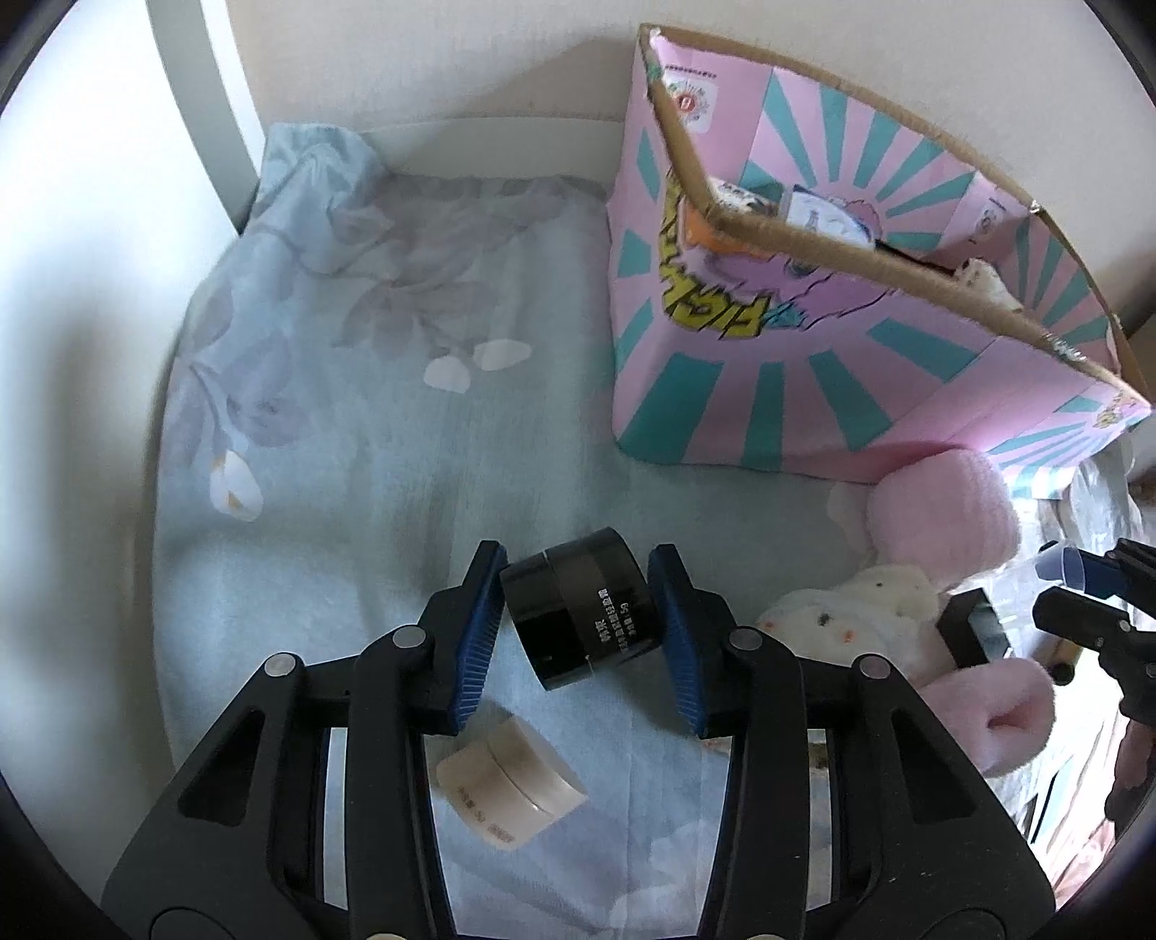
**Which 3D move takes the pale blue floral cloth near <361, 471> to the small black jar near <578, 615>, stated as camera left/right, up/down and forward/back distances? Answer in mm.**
83 millimeters right, 31 millimeters down, 57 millimeters back

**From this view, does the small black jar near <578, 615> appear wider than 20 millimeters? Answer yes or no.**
yes

